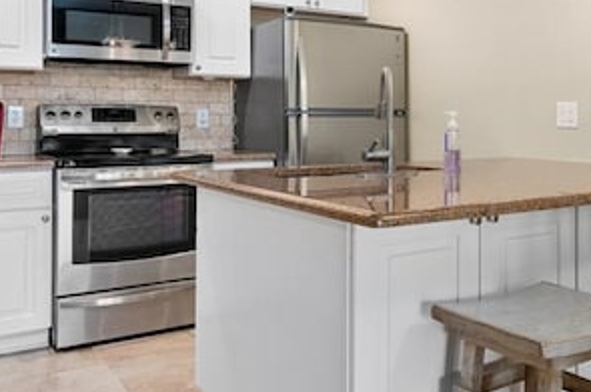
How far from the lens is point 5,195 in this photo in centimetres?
338

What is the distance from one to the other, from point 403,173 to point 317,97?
144cm

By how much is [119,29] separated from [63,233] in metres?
1.13

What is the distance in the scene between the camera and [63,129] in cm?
385

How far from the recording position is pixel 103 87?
13.3 feet

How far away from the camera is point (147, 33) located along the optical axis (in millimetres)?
3792

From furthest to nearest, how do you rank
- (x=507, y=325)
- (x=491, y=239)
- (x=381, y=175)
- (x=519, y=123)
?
(x=519, y=123)
(x=381, y=175)
(x=491, y=239)
(x=507, y=325)

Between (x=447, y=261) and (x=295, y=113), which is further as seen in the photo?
(x=295, y=113)

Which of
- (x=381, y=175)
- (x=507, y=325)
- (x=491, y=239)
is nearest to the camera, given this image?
(x=507, y=325)

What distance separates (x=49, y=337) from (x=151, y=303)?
0.49 m

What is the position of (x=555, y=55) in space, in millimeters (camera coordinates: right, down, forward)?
(1283, -690, 3050)

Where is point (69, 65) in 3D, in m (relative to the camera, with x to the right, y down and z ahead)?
(-1.25, -0.76, 3.89)

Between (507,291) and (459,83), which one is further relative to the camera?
(459,83)

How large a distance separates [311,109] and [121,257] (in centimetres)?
127

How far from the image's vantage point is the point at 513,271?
1.91m

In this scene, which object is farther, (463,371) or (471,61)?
(471,61)

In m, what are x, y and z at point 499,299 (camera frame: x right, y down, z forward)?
(0.55, 0.27, 1.74)

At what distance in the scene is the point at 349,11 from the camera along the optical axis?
4.41 m

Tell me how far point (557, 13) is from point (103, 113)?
258cm

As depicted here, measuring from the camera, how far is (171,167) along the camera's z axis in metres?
3.62

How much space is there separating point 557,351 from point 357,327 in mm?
483

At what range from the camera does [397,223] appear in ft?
4.68

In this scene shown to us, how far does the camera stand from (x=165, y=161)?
11.9ft
